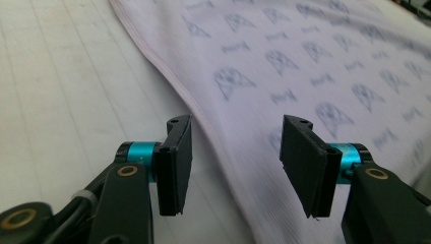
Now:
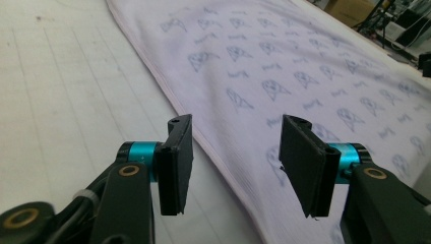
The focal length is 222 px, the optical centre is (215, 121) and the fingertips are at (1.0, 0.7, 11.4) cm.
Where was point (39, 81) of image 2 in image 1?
[21, 47]
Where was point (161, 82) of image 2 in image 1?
[146, 52]
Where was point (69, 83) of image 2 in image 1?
[54, 49]
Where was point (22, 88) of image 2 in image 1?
[3, 54]
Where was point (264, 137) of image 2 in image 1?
[269, 116]
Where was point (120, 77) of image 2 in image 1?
[110, 42]
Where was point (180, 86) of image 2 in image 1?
[172, 56]
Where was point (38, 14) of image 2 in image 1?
out of view
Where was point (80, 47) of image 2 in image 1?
[67, 10]
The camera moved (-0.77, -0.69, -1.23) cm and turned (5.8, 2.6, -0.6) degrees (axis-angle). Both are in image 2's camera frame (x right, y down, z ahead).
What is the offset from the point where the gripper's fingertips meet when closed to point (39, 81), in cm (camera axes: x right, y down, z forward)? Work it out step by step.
Same point in image 1: (21, 47)
Lens distortion: small
With the camera's turn undone = (21, 47) rotated by (-5.8, -2.6, 0.6) degrees = (9, 67)
Disparity in x = 9 - 39 = -30 px
Pixels from centre = 9 - 215 = -206 px
Depth = (focal length * move right - pixels from centre * move ahead) / disparity = (222 * (-0.77) - (-206) * (-1.23)) / (-30) = (-170.94 - 253.38) / (-30) = -424.32 / (-30) = 14.1 cm
Right of the camera ≈ -11.4 cm
Down from the camera ≈ -2.6 cm
Offset = (right, down, depth) - fingertips = (-11.4, -2.6, 14.1) - (1.0, 0.7, 11.4) = (-12.4, -3.3, 2.7) cm
Between the fingers? no
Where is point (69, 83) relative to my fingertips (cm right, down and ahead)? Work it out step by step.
Same point in image 1: (54, 49)
Lens distortion: small
With the camera's turn undone = (54, 49) rotated by (-5.8, -2.6, 0.6) degrees = (44, 69)
Disparity in x = 44 - 69 = -25 px
Pixels from centre = 44 - 215 = -171 px
Depth = (focal length * move right - pixels from centre * move ahead) / disparity = (222 * (-0.77) - (-171) * (-1.23)) / (-25) = (-170.94 - 210.33) / (-25) = -381.27 / (-25) = 15.3 cm
Right of the camera = (x - centre x) * depth / focal length = (69 - 215) * 15.3 / 222 = -10.1 cm
Down from the camera = (y - centre y) * depth / focal length = (83 - 121) * 15.3 / 222 = -2.6 cm
Offset = (right, down, depth) - fingertips = (-10.1, -2.6, 15.3) - (1.0, 0.7, 11.4) = (-11.1, -3.3, 3.9) cm
Between the fingers? no
